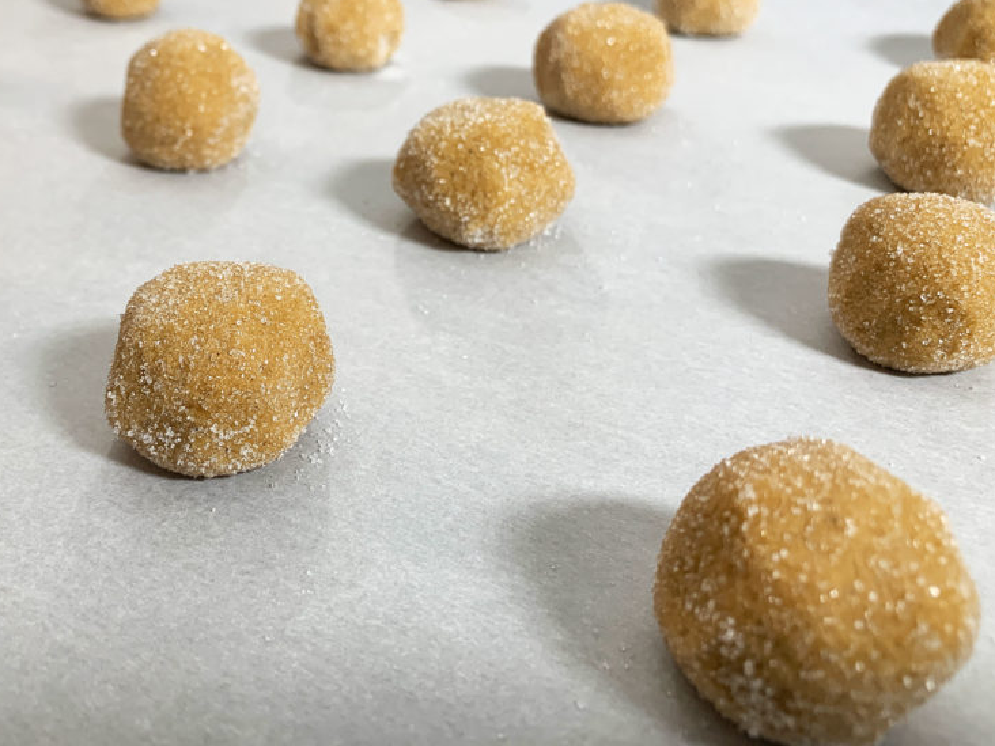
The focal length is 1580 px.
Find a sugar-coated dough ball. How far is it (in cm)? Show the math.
Location: (218, 366)
Opposite edges: (120, 436), (316, 299)
Span in the image = sqrt((316 - 120)**2 + (436 - 299)**2) = 239 px
Physical span ~ 3.1 cm
Distance = focal length * physical span / span in the image = 1580 * 3.1 / 239 = 20.5 cm
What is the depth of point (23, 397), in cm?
22.0
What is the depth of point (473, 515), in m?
0.200
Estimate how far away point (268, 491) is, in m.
0.204
